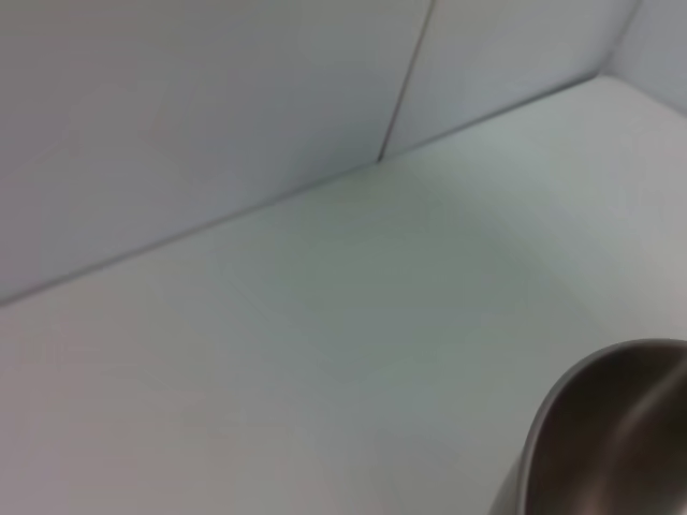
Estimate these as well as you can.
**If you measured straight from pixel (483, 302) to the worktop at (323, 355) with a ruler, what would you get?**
0.122 m.

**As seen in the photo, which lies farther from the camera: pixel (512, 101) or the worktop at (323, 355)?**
Pixel (512, 101).

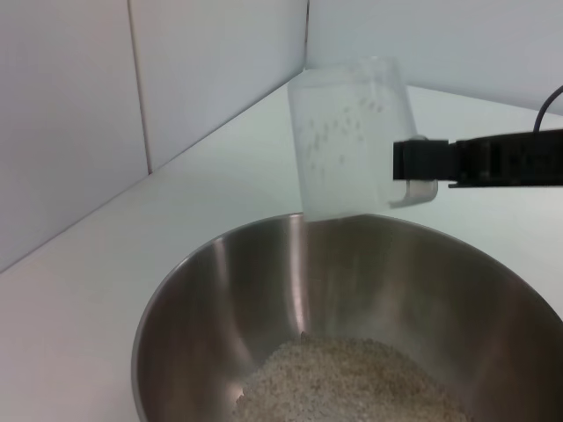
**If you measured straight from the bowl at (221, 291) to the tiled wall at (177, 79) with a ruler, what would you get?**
0.302 m.

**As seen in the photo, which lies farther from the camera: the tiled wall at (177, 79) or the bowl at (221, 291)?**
The tiled wall.

